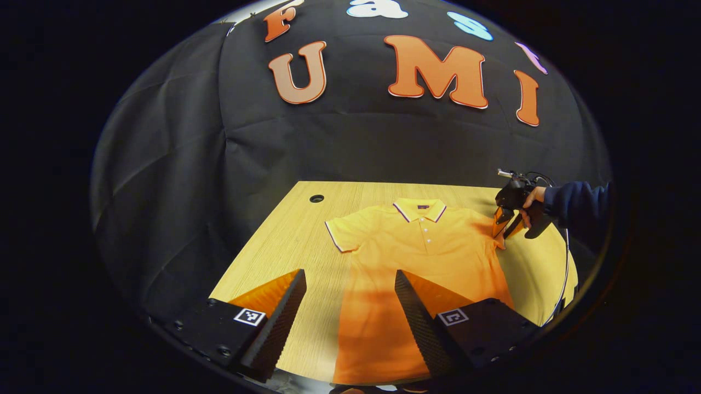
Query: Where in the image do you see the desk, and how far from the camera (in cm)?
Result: x=284, y=246, 44 centimetres
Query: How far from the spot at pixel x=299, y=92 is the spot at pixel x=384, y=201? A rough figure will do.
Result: 57 centimetres
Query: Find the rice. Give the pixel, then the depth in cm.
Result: Not found
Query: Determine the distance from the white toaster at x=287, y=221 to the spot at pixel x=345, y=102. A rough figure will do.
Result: Not in view
